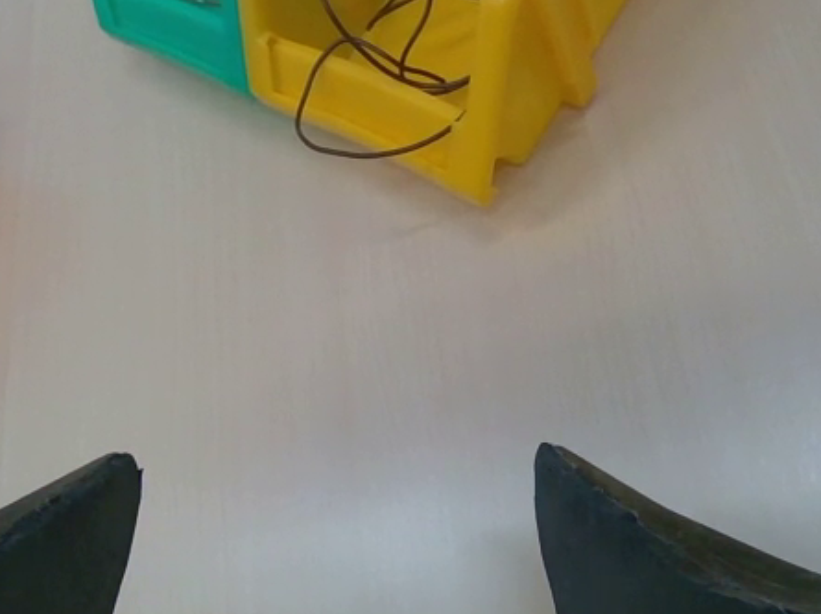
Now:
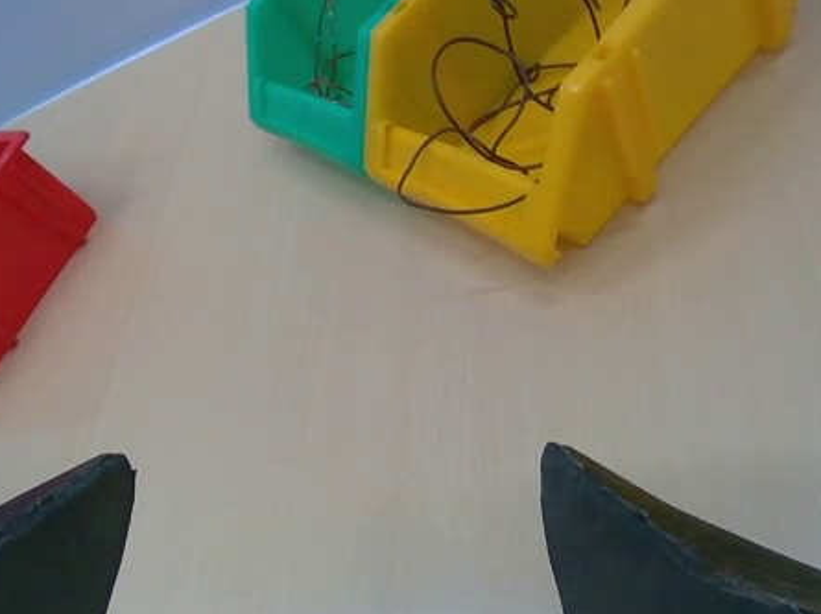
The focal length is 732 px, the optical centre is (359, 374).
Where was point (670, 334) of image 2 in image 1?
[629, 269]
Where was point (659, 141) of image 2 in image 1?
[596, 28]
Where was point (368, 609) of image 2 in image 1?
[346, 605]
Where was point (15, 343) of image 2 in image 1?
out of view
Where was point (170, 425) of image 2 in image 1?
[94, 413]
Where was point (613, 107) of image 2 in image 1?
[544, 13]
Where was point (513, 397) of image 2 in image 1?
[465, 356]
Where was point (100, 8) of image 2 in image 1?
out of view
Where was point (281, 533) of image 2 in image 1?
[240, 529]
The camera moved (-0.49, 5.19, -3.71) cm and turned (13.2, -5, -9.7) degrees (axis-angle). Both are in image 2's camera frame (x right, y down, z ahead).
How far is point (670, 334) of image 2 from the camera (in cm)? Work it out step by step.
Match in image 1: (629, 269)
Lens distortion: small
With the camera's turn undone = (629, 269) rotated by (-13.2, 5, 9.7) degrees = (704, 492)
Parallax in y = 492 - 334 = 158 px
Pixels from centre = 492 - 374 = 118 px
Depth = (focal length * move down - pixels from centre * move ahead) / parallax = (732 * 5.19 - 118 * (-3.71)) / 158 = (3799.08 - (-437.78)) / 158 = 4236.86 / 158 = 26.8 cm
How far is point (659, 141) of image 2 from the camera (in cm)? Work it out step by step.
Match in image 1: (596, 28)
Lens distortion: small
With the camera's turn undone = (596, 28) rotated by (-13.2, 5, 9.7) degrees = (689, 255)
Parallax in y = 255 - 141 = 114 px
Pixels from centre = 255 - 374 = -119 px
Depth = (focal length * move down - pixels from centre * move ahead) / parallax = (732 * 5.19 - (-119) * (-3.71)) / 114 = (3799.08 - 441.49) / 114 = 3357.59 / 114 = 29.5 cm
